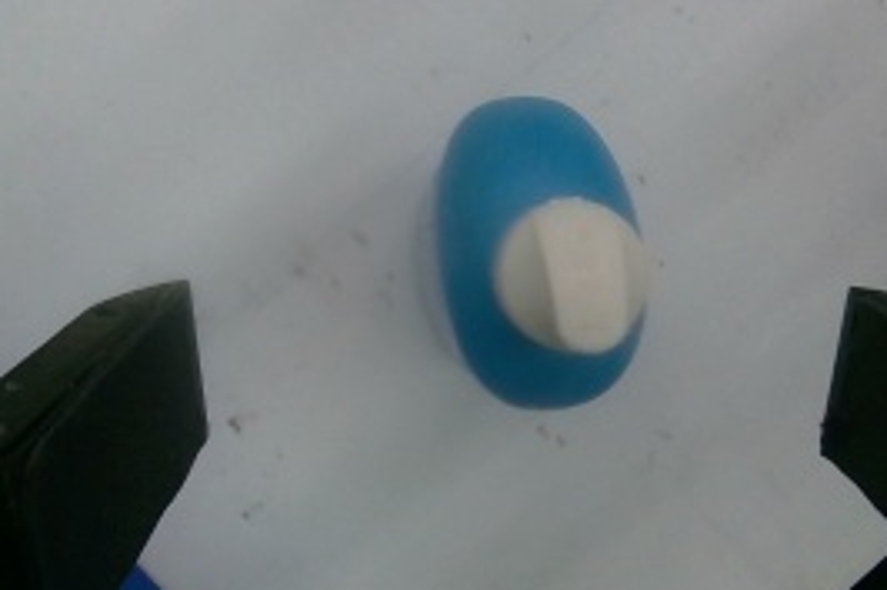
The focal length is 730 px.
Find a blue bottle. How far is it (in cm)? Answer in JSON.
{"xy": [545, 261], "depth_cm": 15.0}
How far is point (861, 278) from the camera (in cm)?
36.1
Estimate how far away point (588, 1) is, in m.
0.35
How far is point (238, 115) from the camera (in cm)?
33.7
